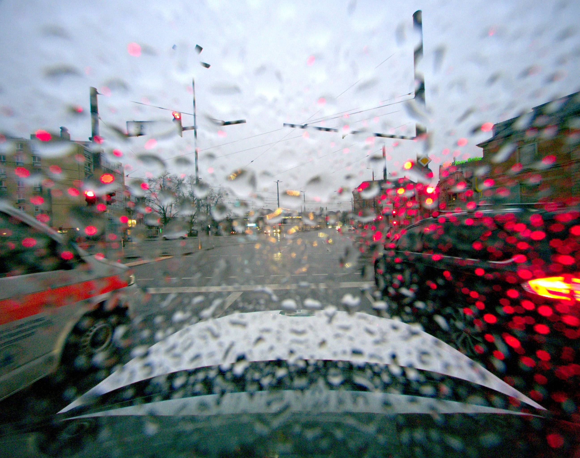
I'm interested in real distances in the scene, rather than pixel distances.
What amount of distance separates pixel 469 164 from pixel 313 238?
1956cm

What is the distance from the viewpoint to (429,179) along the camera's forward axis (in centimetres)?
943

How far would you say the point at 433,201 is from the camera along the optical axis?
9477mm

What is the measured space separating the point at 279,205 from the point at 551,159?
151 feet

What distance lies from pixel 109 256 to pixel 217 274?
495 centimetres

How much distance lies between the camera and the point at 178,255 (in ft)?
41.7

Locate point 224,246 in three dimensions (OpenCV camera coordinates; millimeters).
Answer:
(-6054, 1632, 18938)

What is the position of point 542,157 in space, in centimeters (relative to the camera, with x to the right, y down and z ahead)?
(2623, -736, 2295)

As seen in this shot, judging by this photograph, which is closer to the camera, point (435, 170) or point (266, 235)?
point (435, 170)

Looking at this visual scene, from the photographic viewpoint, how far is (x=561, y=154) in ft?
71.4

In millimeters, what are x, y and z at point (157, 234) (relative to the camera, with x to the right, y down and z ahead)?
(-46840, 2128, 74489)

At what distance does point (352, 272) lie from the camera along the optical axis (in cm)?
724

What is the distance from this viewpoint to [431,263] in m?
3.11

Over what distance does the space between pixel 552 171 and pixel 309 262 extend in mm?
29821

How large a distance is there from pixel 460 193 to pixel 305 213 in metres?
69.7

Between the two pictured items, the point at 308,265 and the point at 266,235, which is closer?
the point at 308,265

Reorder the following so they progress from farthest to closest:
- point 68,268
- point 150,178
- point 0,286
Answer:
point 150,178 > point 68,268 > point 0,286

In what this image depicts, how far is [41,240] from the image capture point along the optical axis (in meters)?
1.99

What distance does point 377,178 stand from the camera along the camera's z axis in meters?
10.2

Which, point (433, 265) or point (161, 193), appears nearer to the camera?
point (433, 265)

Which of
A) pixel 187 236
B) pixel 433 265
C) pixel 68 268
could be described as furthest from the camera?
pixel 187 236

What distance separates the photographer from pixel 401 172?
9887 mm

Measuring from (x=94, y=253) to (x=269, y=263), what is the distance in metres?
7.24
